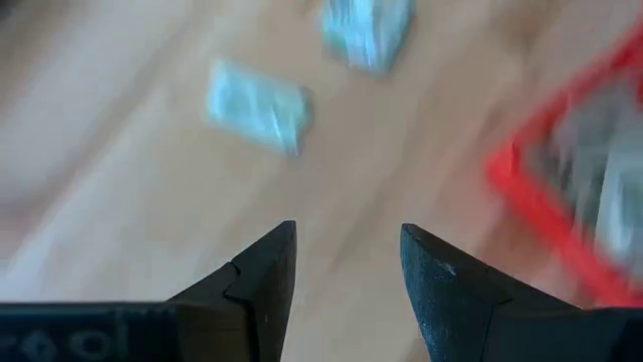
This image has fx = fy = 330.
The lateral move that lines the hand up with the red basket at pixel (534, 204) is 10.6 centimeters right.
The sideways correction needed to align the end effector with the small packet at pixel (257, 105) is 5.1 centimeters left.
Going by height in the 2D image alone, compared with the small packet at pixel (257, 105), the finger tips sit lower.
